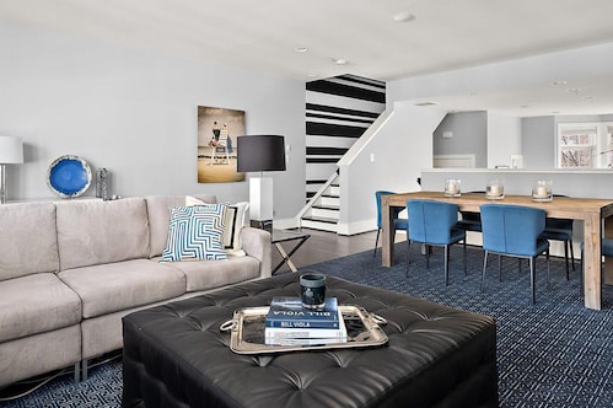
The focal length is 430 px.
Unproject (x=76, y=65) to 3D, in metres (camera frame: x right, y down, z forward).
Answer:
(-2.55, -1.53, 4.64)

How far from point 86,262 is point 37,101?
2534mm

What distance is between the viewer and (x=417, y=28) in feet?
15.2

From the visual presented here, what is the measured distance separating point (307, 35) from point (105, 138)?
8.55 feet

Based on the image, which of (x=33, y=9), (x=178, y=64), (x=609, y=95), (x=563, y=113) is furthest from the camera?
(x=563, y=113)

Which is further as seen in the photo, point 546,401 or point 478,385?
point 546,401

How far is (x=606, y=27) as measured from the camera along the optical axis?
15.3 feet

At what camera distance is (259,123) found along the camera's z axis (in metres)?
6.65

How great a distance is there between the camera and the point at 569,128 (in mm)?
10419

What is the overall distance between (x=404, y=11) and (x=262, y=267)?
2743mm

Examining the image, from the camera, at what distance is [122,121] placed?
16.5 ft

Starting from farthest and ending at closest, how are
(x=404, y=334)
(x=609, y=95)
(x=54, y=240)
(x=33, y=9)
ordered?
(x=609, y=95)
(x=33, y=9)
(x=54, y=240)
(x=404, y=334)

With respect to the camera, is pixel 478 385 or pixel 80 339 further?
pixel 80 339

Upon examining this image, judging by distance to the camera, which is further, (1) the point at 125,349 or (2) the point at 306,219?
(2) the point at 306,219

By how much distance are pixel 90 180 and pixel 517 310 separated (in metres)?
4.36

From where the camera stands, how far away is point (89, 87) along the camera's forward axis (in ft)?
15.5

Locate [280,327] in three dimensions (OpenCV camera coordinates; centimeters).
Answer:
(-9, 44, 154)

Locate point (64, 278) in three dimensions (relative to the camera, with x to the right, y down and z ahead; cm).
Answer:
(-144, 44, 250)

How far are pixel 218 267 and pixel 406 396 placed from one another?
183 cm

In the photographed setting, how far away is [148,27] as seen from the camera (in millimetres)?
4371

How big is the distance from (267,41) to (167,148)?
1867 mm

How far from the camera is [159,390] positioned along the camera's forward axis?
5.18 ft

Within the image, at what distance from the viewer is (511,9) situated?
4083mm
